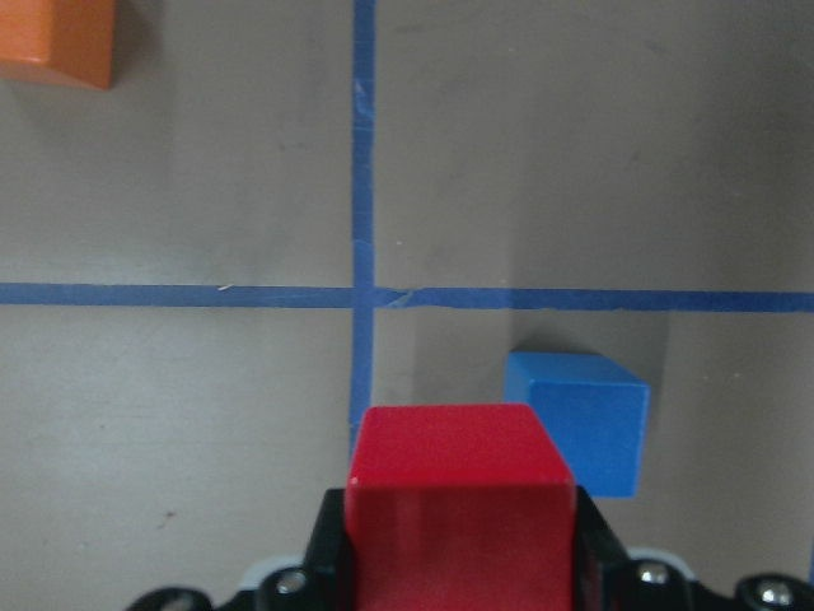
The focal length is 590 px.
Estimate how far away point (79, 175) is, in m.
0.27
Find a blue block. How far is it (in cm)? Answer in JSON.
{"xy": [589, 401], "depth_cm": 23.4}
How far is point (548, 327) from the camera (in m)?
0.28
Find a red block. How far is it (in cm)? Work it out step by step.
Location: (462, 495)
Endpoints: (345, 507), (575, 507)
Apparent span = 575 - 345 = 230 px
Physical span ≈ 5.0 cm
Depth = focal length × physical span / apparent span = 590 × 5.0 / 230 = 12.8 cm
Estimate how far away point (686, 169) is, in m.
0.27
